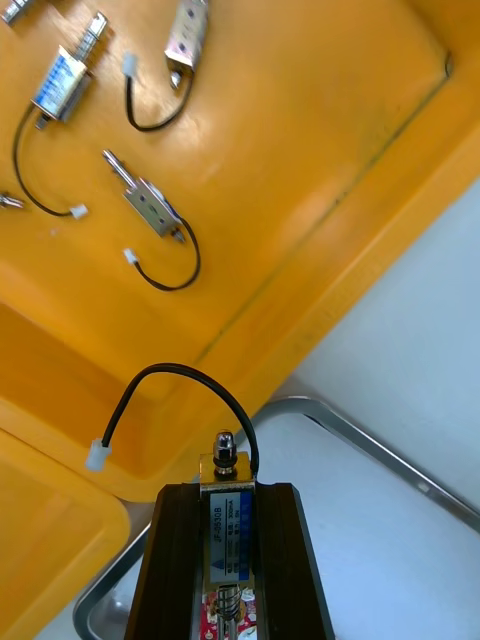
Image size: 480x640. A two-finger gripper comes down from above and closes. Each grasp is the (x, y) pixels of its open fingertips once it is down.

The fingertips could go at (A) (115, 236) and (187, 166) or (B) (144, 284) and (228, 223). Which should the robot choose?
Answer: A

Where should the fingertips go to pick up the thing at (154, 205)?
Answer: [[134, 233], [182, 187]]

